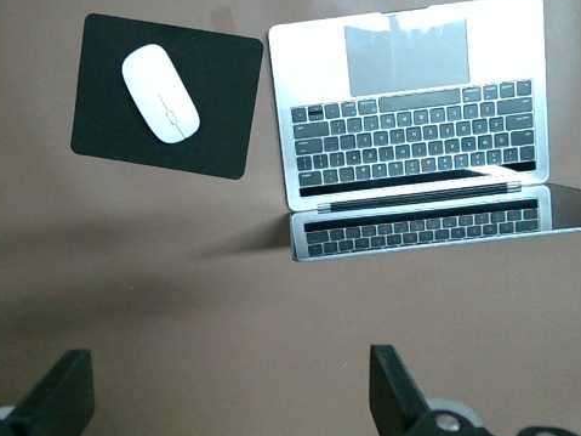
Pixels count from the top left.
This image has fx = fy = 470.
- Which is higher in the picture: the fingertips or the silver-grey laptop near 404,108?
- The silver-grey laptop near 404,108 is higher in the picture.
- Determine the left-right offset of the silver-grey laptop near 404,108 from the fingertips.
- Roughly 16.9 centimeters right for the silver-grey laptop near 404,108.
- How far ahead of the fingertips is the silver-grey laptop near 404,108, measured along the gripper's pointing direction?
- Around 37.6 centimeters forward.
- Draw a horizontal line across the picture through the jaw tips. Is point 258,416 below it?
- Yes.
